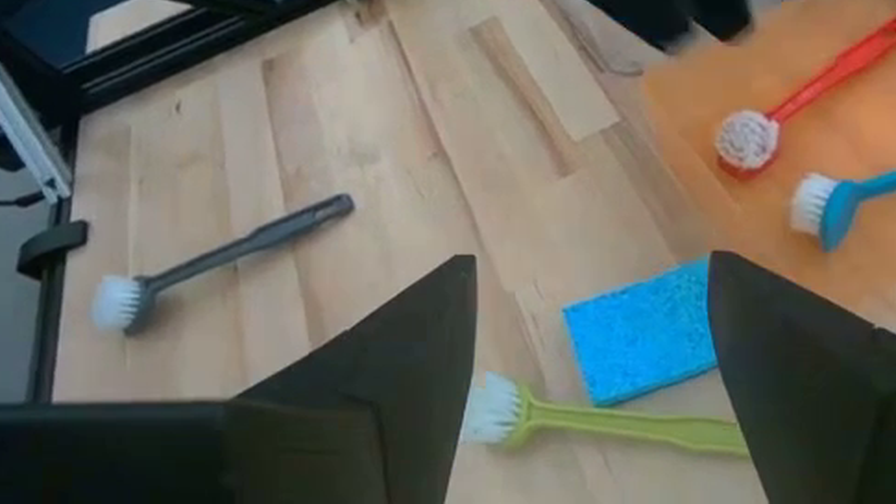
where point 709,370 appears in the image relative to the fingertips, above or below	Below.
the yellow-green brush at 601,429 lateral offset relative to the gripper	Right: 0.023 m.
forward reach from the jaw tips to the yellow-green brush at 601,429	0.161 m.
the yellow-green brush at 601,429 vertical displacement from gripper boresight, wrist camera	Down: 0.188 m.
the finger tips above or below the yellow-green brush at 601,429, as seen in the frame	Above.
